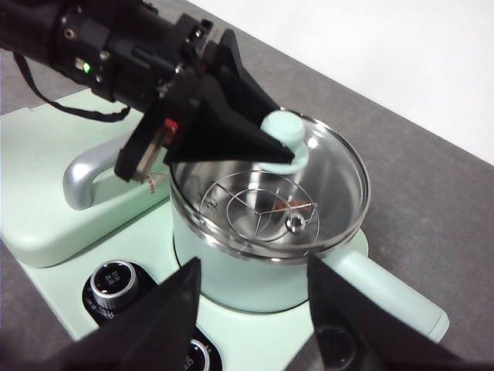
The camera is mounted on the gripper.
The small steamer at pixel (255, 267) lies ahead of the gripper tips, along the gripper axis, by 8.9 cm.
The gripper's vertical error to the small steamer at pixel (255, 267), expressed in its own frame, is 6.1 cm down.
